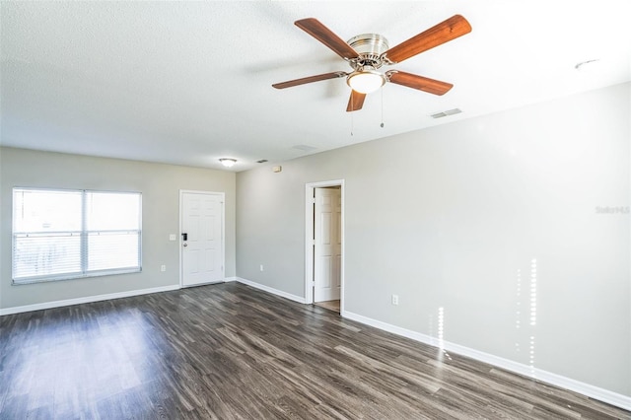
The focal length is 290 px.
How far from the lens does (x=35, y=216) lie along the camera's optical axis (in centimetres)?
477

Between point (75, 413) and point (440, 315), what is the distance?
3.50m

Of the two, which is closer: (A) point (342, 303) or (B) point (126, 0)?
(B) point (126, 0)

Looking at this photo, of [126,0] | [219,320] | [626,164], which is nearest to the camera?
[126,0]

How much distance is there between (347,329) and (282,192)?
9.32ft

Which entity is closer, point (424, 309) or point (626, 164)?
point (626, 164)

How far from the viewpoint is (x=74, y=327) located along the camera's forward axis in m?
4.01

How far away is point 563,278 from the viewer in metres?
2.64

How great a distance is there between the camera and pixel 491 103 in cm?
281

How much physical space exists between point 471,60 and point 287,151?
10.6 ft

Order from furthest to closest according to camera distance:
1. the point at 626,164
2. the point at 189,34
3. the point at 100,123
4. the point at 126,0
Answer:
the point at 100,123 > the point at 626,164 > the point at 189,34 > the point at 126,0

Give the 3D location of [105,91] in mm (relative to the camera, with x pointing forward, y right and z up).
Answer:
(2570, -1834, 1040)

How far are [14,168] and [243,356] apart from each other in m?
4.72

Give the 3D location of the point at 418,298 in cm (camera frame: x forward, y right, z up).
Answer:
(360, 126, -108)

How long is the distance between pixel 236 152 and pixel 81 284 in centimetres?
358

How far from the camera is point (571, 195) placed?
261 centimetres

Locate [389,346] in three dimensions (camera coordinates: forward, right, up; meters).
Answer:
(3.45, 0.87, -1.60)

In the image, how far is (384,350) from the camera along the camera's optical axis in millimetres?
3348

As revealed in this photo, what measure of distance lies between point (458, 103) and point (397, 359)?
2680 millimetres

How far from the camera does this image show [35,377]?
278 centimetres

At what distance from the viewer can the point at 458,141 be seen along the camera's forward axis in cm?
329

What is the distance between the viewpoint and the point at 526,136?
2.84 m
